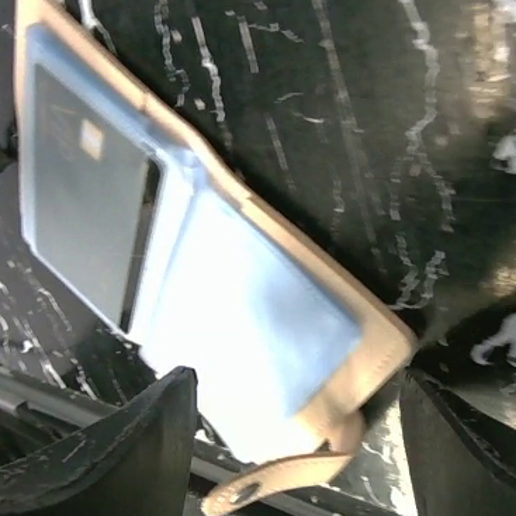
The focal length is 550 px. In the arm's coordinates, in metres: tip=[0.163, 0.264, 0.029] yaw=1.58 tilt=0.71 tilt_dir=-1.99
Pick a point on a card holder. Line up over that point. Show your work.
Card holder: at (288, 342)
Spot straight below the gripper: (321, 366)
Offset right in the picture: about -0.012 m
Offset up in the picture: about 0.003 m
Picture right, in the arm's axes = (cos(yaw), sin(yaw)) = (cos(1.58), sin(1.58)) = (-0.009, 1.000)
Picture up, in the arm's axes = (-sin(yaw), cos(yaw)) = (-1.000, -0.009)
Move = offset right * picture right + offset up * picture up = -0.012 * (-0.009, 1.000) + 0.003 * (-1.000, -0.009) = (-0.003, -0.012) m
Target = tip + move = (0.163, 0.264) + (-0.003, -0.012) = (0.160, 0.252) m
Distance to move = sqrt((-0.003)^2 + (-0.012)^2) = 0.012 m
Lined up already (within 0.02 m)? 0.012 < 0.02, so yes
